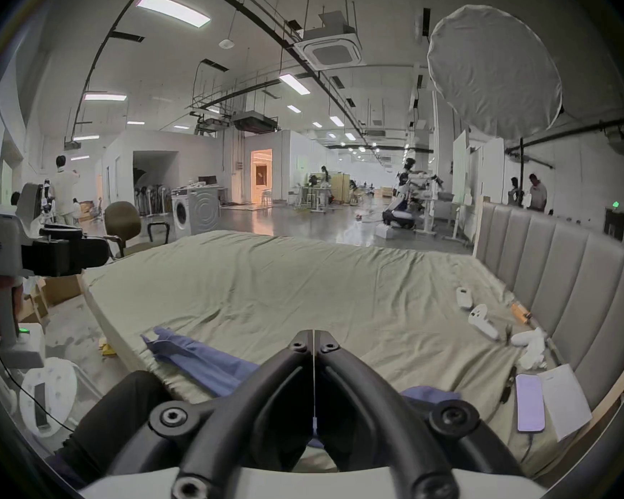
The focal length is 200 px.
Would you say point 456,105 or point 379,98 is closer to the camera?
point 456,105

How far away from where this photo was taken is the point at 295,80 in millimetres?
3635

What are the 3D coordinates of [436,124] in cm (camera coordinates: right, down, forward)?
(367.2, -368.2, 452.9)

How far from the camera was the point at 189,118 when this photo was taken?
5811mm

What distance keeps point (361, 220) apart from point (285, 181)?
3.696 metres

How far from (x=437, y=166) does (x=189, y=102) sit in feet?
28.735

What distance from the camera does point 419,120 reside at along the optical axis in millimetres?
5659

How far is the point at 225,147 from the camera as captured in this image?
279.52 inches

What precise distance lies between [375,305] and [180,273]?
0.788 metres

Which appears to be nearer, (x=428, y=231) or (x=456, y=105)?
(x=456, y=105)

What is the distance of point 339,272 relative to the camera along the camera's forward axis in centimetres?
84.3

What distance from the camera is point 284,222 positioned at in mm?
4649

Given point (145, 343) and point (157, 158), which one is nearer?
point (145, 343)

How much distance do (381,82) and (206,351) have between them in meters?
8.264

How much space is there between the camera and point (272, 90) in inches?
235.36

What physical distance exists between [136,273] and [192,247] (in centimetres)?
42.2

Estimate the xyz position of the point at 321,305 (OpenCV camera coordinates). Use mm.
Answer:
(30, 171, 604)

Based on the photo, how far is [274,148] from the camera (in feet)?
23.215

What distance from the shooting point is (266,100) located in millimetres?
6335

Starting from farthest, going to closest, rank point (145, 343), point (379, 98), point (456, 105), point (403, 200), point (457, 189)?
1. point (379, 98)
2. point (403, 200)
3. point (457, 189)
4. point (456, 105)
5. point (145, 343)

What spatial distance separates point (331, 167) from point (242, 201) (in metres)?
3.851

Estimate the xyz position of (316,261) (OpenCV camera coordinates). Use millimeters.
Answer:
(21, 58, 949)

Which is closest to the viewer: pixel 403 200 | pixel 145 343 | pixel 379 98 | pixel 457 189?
pixel 145 343
